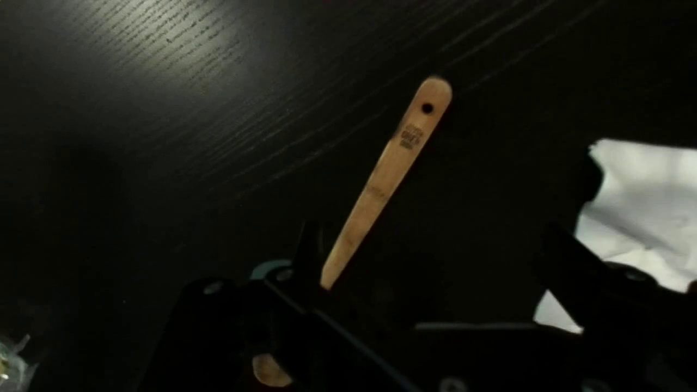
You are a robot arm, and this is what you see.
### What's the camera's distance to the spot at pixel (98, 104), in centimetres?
30.1 cm

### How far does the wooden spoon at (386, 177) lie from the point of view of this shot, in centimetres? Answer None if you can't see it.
27.8 cm

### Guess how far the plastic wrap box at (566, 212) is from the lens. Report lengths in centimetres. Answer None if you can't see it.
None

